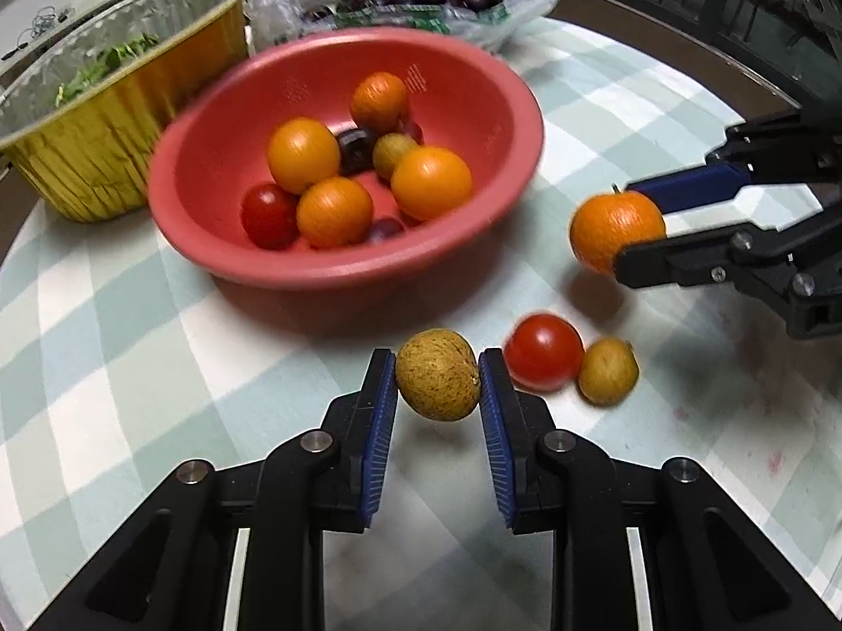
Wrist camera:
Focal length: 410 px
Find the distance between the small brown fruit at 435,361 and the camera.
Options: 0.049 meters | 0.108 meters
0.108 meters
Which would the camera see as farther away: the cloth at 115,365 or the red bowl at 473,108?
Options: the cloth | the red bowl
the red bowl
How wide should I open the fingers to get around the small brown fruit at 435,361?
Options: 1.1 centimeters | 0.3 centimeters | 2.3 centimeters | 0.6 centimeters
2.3 centimeters
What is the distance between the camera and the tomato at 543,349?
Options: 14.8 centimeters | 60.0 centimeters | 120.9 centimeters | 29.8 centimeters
14.8 centimeters
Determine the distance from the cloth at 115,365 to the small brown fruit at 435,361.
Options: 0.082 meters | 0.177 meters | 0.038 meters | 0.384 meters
0.177 meters
